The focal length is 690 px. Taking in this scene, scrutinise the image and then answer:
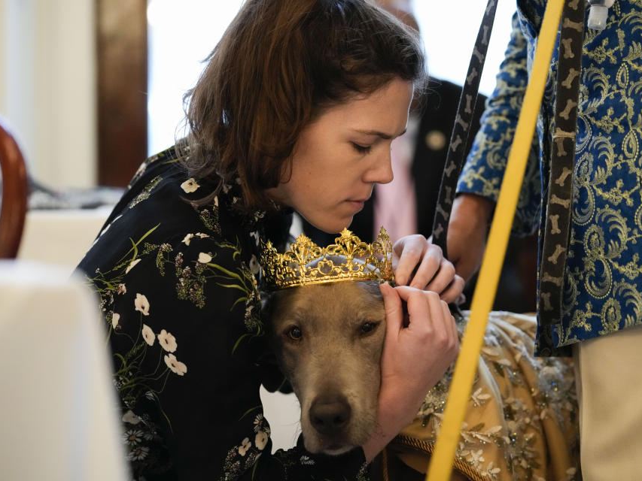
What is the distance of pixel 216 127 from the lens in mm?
1148

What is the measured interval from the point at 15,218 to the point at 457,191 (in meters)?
0.91

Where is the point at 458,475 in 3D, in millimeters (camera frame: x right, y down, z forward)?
(230, 393, 1148)

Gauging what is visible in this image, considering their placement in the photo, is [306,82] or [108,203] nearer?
[306,82]

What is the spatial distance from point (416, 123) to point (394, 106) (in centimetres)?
147

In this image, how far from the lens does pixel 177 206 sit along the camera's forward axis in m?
1.09

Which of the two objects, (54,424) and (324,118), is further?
(324,118)

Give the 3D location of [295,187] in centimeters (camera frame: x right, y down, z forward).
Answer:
(-4, -9, 120)

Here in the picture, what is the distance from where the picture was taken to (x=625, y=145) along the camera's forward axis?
1.00 meters

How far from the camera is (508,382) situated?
1.25 meters

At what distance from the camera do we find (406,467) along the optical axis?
120 centimetres

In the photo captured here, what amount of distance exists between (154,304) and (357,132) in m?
0.42

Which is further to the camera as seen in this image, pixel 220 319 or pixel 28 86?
pixel 28 86

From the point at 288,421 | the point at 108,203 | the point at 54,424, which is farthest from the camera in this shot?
the point at 108,203

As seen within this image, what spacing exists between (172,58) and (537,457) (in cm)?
373

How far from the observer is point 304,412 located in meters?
1.08

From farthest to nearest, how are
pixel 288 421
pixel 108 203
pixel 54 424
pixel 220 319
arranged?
pixel 108 203 > pixel 288 421 > pixel 220 319 > pixel 54 424

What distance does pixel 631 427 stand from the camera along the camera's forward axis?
38.6 inches

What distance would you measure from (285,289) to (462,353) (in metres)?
0.49

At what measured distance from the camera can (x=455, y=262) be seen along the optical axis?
1.50 metres

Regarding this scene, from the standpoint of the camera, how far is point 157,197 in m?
1.12

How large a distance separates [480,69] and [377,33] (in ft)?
0.77

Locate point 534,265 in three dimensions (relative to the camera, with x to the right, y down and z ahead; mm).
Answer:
(1086, 128, 3491)
